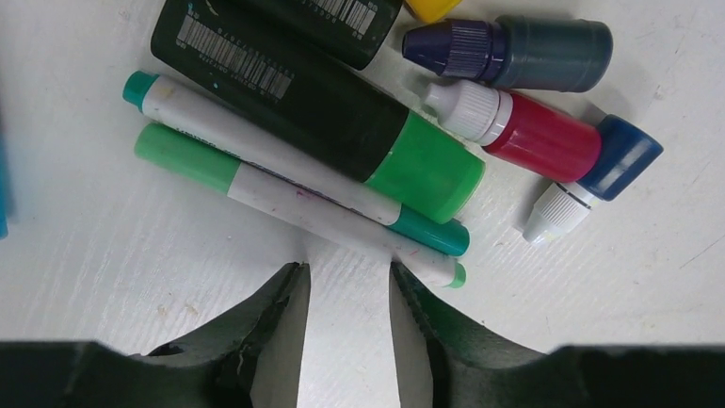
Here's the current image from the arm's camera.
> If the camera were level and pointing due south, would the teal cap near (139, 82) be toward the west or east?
east
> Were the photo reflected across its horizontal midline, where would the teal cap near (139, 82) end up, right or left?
left
